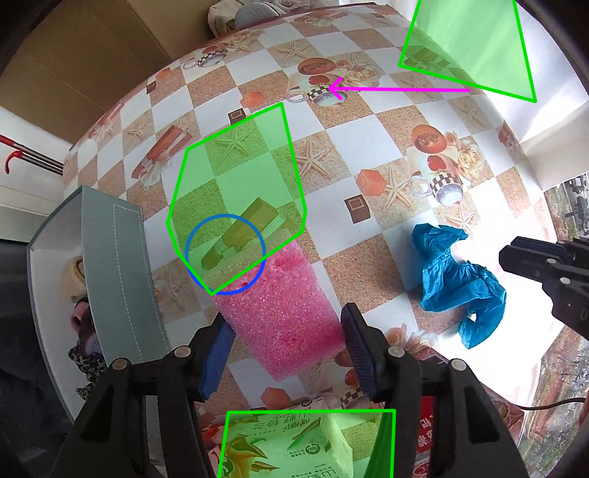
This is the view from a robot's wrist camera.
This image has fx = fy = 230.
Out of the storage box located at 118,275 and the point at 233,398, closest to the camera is the storage box located at 118,275.
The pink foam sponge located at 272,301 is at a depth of 97 millimeters.
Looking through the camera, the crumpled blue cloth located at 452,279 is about 181 millimeters away.
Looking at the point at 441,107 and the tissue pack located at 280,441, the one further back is the point at 441,107.
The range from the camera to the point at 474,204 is 194 millimeters.
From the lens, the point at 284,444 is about 139 millimeters away.
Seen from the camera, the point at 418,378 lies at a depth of 59 millimeters.
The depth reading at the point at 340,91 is 222 millimeters.
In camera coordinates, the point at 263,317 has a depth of 97 millimeters.
